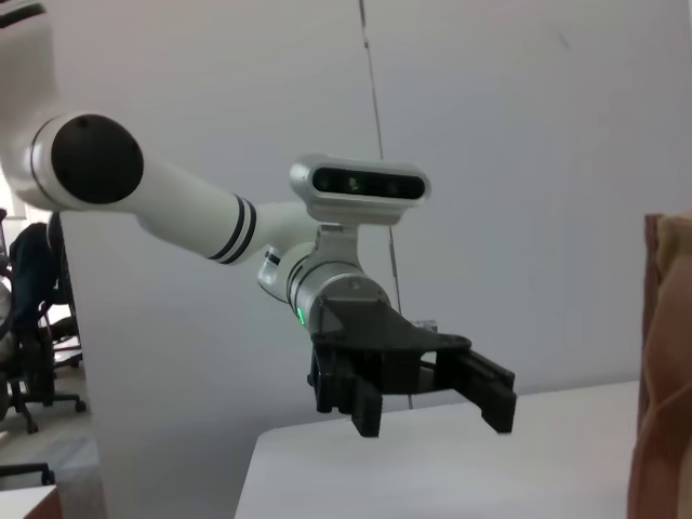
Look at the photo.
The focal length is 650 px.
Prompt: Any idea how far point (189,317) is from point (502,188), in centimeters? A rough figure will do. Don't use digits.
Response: forty-two centimetres

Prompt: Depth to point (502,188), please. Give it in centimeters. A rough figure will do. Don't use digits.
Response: eighty-one centimetres

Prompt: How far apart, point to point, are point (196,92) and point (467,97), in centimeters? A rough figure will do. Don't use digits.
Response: thirty-three centimetres

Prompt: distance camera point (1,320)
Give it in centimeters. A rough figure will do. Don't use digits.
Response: three hundred fifty-seven centimetres

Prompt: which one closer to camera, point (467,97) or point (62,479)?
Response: point (467,97)

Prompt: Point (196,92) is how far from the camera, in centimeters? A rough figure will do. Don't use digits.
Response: seventy-eight centimetres

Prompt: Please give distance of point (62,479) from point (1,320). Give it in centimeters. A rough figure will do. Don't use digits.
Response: one hundred six centimetres

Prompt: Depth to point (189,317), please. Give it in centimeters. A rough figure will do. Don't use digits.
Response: eighty-two centimetres

